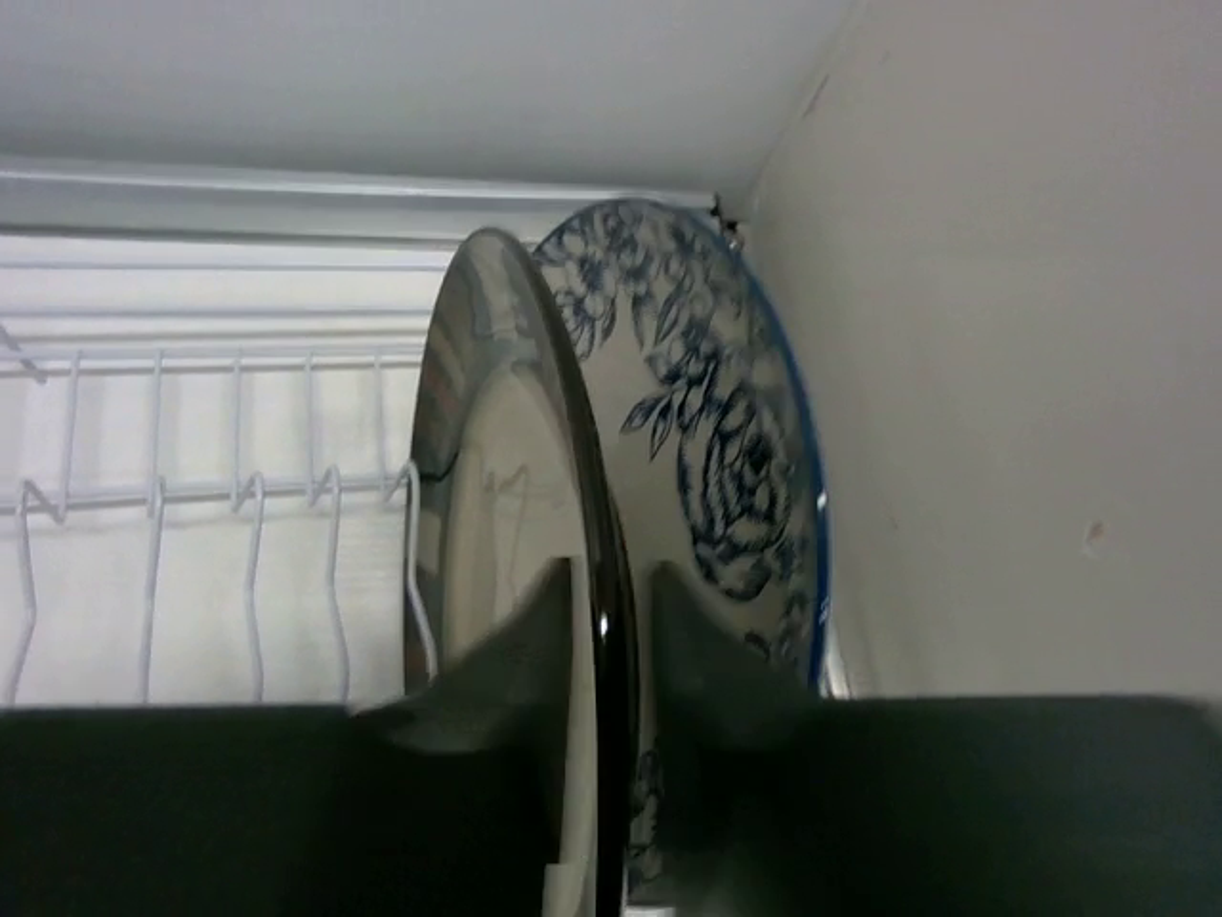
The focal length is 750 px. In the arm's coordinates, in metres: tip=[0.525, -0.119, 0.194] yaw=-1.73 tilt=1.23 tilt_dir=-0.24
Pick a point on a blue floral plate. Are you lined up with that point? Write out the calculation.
Blue floral plate: pixel (707, 430)
Spot straight below the gripper: (506, 674)
Gap right in the picture ~ 0.035 m
Gap up in the picture ~ 0.050 m
Picture right, in the arm's axes = (cos(yaw), sin(yaw)) = (cos(-1.73), sin(-1.73)) = (-0.159, -0.987)
Picture up, in the arm's axes = (-sin(yaw), cos(yaw)) = (0.987, -0.159)
Move = gap right * picture right + gap up * picture up = 0.035 * (-0.159, -0.987) + 0.050 * (0.987, -0.159) = (0.044, -0.042) m
New position = tip + move = (0.525, -0.119) + (0.044, -0.042) = (0.569, -0.161) m
Distance to move = sqrt(0.044**2 + (-0.042)**2) = 0.061 m
Lined up (within 0.02 m)? 0.061 >= 0.02, so no
